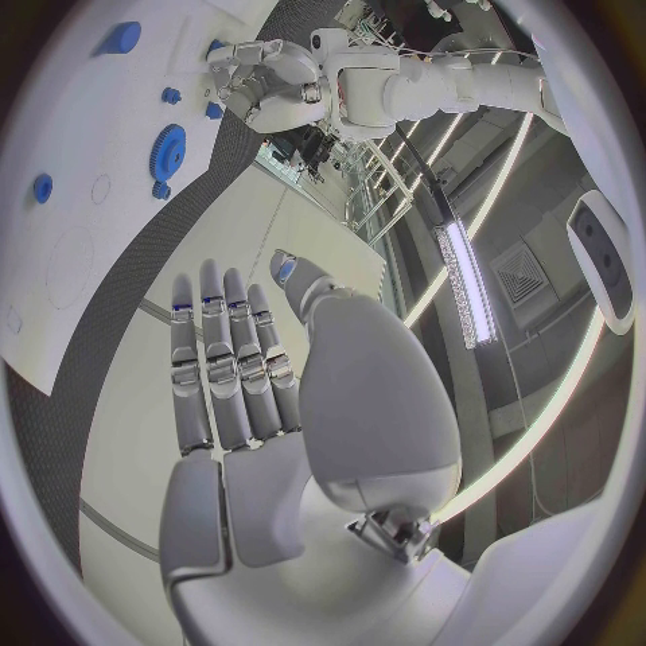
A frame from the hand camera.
farther item, the spot at <241, 137> vs the spot at <462, 400>:
spot at <462, 400>
sensor-to-spot at <463, 420> distance (inches):
68.3
greater camera distance (the spot at <419, 162>, the spot at <256, 171>):
spot at <256, 171>
estimated 3D distance, the spot at <462, 400> to the spot at <241, 137> (inches):
108.6
line length the spot at <245, 273> to the spot at <463, 420> (inches):
105.6
depth of the spot at <245, 273> (inches):
43.3
